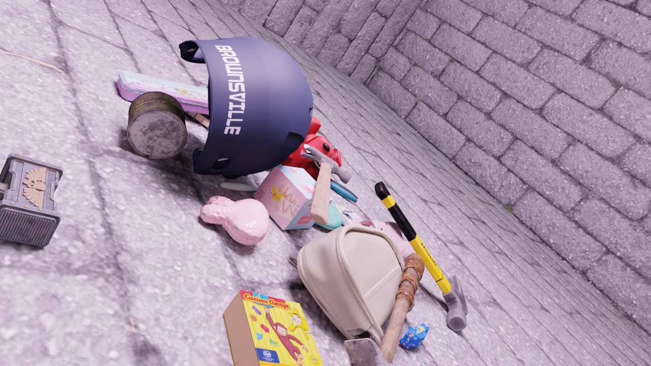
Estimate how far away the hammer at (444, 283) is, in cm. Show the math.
Edge pixels: (381, 181), (462, 329)
Real size parallel to the image plane ≈ 34.7 cm
Apparent size = sqrt((462 - 381)^2 + (329 - 181)^2) = 169 px
Focal length ≈ 470 px
Distance = focal length * real size / apparent size = 470 * 34.7 / 169 = 96.5 cm
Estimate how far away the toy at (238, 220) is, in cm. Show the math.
Edge pixels: (200, 217), (269, 217)
Real size parallel to the image plane ≈ 10.6 cm
Apparent size = 269 - 200 = 69 px
Distance = focal length * real size / apparent size = 470 * 10.6 / 69 = 72.2 cm
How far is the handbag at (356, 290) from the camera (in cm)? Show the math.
Edge pixels: (349, 224), (349, 340)
Real size parallel to the image plane ≈ 18.4 cm
Apparent size = 340 - 224 = 116 px
Distance = focal length * real size / apparent size = 470 * 18.4 / 116 = 74.6 cm
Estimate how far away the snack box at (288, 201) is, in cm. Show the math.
Edge pixels: (284, 165), (284, 230)
Real size parallel to the image plane ≈ 12.0 cm
Apparent size = 230 - 165 = 65 px
Distance = focal length * real size / apparent size = 470 * 12.0 / 65 = 86.8 cm
